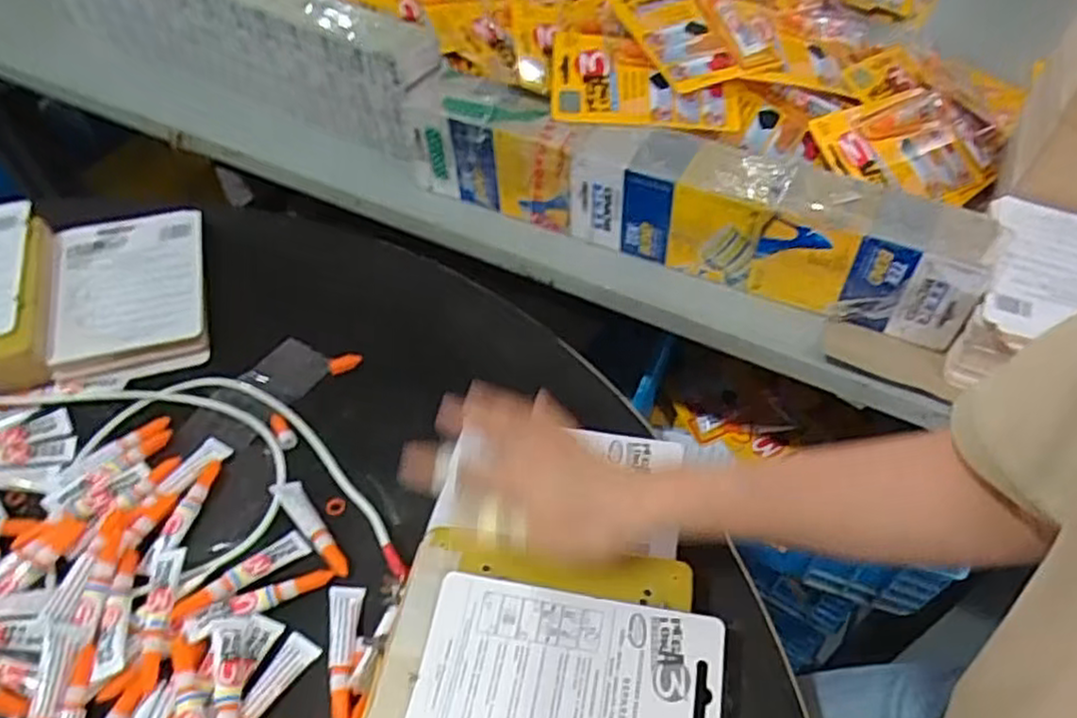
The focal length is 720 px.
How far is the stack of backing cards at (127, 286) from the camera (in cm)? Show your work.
Endpoints: (124, 219), (124, 384)
Physical size ~ 13.9 cm
Apparent size = 384 - 219 = 165 px
Distance from the camera = focal length * physical size / apparent size = 720 * 13.9 / 165 = 60.7 cm
